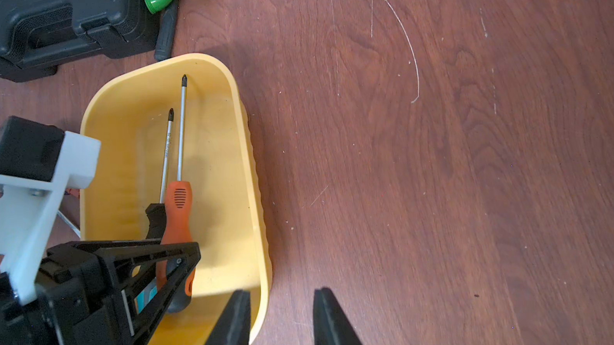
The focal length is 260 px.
Right now, the orange-handled screwdriver at <178, 210> is 0.186 metres from the gripper tips.
Right now, the black-and-teal screwdriver at <155, 218> is 0.215 metres from the gripper tips.
